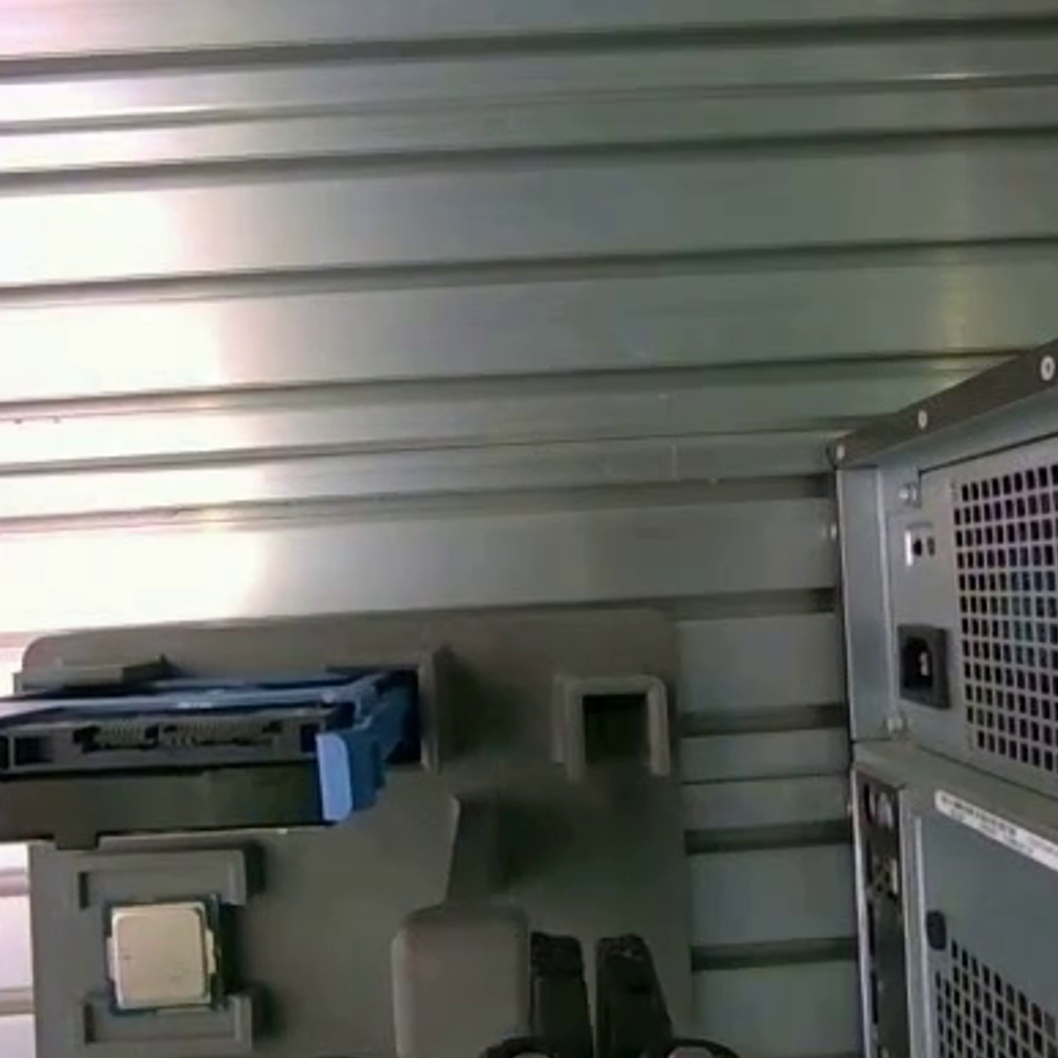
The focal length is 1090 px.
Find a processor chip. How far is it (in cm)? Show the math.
Position in the image: (159, 941)
Edge pixels: (107, 958), (213, 953)
Apparent size = sqrt((213 - 107)^2 + (958 - 953)^2) = 106 px
True size: about 3.4 cm
Distance from the camera = focal length * true size / apparent size = 1090 * 3.4 / 106 = 35.0 cm
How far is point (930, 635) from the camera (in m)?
0.319
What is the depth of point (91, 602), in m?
0.363
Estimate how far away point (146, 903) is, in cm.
34.3
